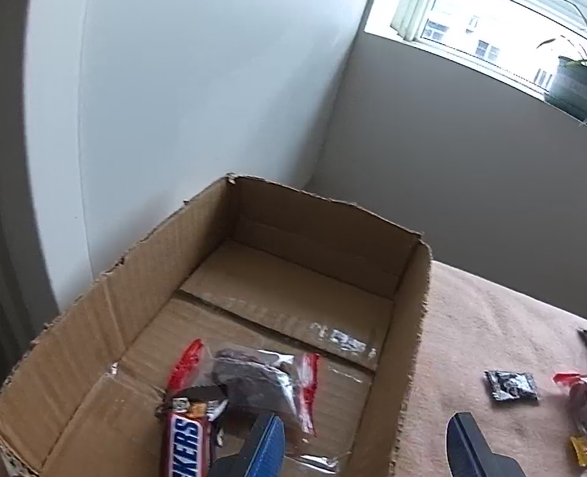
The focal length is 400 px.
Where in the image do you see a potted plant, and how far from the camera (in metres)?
[586, 77], 0.596 metres

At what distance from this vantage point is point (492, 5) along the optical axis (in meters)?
1.136

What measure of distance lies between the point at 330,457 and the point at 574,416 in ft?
0.674

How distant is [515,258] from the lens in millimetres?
744

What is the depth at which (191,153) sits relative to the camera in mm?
321

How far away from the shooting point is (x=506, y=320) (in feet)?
1.052

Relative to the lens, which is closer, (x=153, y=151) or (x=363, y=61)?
(x=153, y=151)

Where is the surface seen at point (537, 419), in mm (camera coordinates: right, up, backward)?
(179, -130, -230)

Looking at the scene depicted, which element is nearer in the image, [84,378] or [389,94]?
[84,378]

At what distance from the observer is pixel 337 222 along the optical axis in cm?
30.3

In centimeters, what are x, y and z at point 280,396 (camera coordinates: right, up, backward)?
(-0.8, -8.2, -19.8)

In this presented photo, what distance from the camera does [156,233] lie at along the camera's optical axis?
0.786ft

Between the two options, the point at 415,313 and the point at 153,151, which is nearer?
the point at 415,313

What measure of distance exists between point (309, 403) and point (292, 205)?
156 millimetres

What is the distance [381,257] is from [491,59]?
1320 millimetres

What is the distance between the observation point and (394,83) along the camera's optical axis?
690 millimetres

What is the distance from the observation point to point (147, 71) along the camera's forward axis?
22.3 centimetres

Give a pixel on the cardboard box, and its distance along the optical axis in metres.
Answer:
[406,356], 0.197 metres

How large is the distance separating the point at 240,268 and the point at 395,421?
0.605 feet
